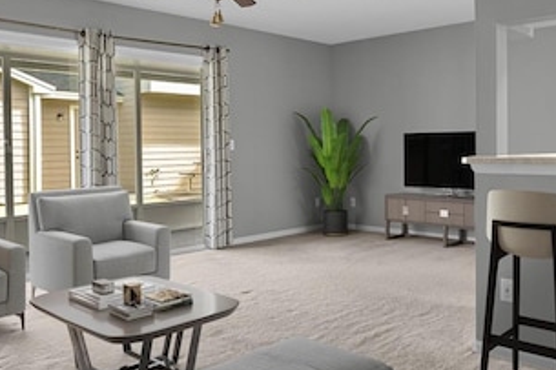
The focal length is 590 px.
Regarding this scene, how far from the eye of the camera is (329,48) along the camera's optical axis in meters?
8.12

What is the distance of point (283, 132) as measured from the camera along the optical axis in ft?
24.9

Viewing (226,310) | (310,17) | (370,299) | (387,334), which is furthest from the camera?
(310,17)

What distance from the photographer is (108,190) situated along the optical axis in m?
5.18

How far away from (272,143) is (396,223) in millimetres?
1870

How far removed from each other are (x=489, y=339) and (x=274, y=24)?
4972 mm

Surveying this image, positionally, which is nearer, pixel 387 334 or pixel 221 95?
pixel 387 334

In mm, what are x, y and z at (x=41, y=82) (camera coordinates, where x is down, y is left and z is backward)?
(-1003, 2249, -5994)

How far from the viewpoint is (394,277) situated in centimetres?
515

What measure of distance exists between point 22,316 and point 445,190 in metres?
4.60

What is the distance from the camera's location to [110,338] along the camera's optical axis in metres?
2.60

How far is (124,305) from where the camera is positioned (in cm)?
298

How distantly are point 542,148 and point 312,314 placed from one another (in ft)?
7.06

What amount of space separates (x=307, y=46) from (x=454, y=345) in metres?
5.24

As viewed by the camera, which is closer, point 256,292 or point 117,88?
point 256,292

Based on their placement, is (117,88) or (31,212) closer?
(31,212)

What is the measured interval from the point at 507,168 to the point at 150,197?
183 inches

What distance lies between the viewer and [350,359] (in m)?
2.13

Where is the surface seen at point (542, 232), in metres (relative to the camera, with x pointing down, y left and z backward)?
(0.21, -1.17, -2.50)

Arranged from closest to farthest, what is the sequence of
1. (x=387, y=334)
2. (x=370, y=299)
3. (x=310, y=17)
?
(x=387, y=334) < (x=370, y=299) < (x=310, y=17)

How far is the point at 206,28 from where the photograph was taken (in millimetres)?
6700

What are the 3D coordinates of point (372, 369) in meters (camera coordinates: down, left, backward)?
(0.64, -0.34, -2.09)

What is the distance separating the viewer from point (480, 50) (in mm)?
3194
